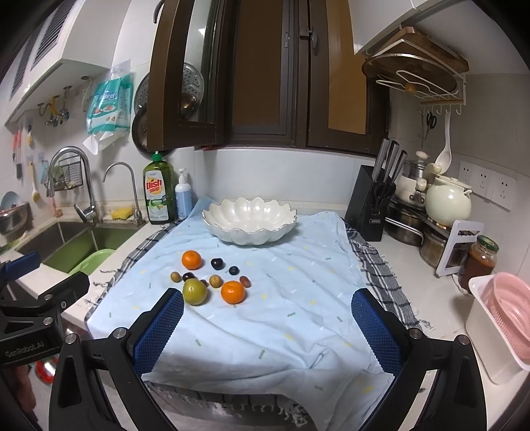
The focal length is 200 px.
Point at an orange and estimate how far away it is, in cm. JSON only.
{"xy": [232, 290], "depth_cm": 34.4}
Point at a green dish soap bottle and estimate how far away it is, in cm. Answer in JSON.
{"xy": [159, 193], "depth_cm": 61.6}
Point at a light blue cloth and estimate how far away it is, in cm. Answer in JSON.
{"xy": [293, 340], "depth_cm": 26.8}
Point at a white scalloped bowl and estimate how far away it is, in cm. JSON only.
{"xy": [256, 222], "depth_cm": 68.3}
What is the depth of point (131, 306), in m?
0.303
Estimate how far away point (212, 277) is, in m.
0.388
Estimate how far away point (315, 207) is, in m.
0.750
